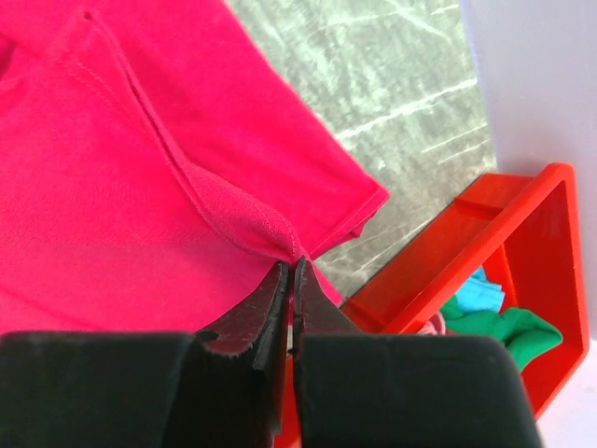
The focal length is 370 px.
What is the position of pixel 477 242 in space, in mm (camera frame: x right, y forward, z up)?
(133, 284, -16)

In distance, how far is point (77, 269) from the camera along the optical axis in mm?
207

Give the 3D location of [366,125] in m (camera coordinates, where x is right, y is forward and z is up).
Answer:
(0.048, 0.289, 0.076)

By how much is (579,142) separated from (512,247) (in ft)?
0.471

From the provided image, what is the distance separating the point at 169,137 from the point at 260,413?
0.597 ft

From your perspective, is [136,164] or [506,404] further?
[136,164]

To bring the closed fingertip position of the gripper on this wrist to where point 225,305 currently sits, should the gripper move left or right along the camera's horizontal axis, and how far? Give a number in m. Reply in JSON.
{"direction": "left", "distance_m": 0.048}

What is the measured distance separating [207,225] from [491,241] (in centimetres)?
21.0

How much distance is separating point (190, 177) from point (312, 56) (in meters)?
0.119

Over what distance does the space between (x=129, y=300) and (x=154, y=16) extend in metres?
0.163

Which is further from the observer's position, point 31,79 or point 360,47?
point 360,47

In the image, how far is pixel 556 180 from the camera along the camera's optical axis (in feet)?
1.005

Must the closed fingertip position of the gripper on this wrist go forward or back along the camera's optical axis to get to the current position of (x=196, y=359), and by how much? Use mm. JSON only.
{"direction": "back", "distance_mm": 114}

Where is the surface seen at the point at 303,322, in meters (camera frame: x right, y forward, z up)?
(0.000, 0.083, -0.023)

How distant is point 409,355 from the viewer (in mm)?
32

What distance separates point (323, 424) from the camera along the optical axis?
29 mm

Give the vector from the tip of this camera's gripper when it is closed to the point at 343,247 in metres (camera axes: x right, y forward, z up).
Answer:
(0.037, 0.161, -0.003)

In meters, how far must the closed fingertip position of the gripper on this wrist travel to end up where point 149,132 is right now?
0.120

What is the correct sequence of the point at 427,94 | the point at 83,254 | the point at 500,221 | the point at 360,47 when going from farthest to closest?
1. the point at 427,94
2. the point at 500,221
3. the point at 360,47
4. the point at 83,254

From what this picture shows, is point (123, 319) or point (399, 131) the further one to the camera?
point (399, 131)

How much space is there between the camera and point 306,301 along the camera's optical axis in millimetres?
97

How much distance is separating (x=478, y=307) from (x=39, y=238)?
0.370 m

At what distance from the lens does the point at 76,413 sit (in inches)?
1.17

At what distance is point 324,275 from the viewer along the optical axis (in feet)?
1.002

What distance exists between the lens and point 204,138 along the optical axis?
224 mm

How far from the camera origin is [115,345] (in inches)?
1.31

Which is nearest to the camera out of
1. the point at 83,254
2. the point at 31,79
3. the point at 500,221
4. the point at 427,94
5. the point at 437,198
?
the point at 31,79
